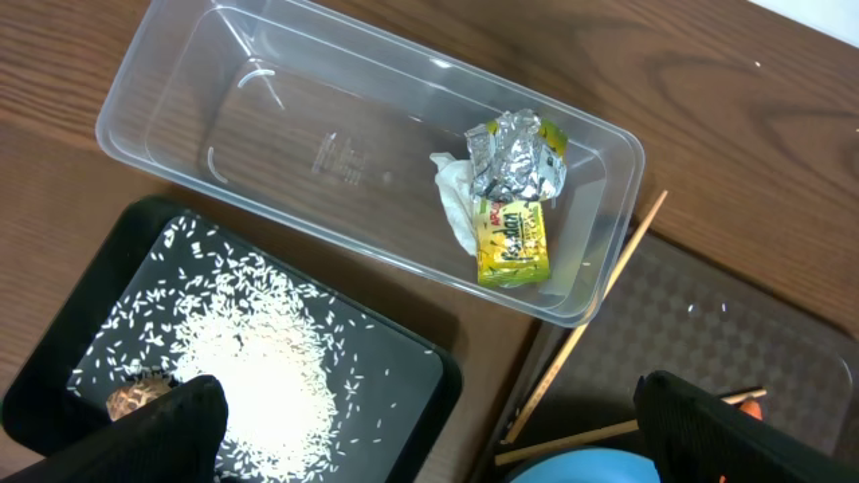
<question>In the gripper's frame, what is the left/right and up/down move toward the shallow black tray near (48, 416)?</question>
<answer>left by 27.8 cm, then down by 17.9 cm</answer>
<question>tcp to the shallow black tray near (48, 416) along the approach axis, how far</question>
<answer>about 15.4 cm</answer>
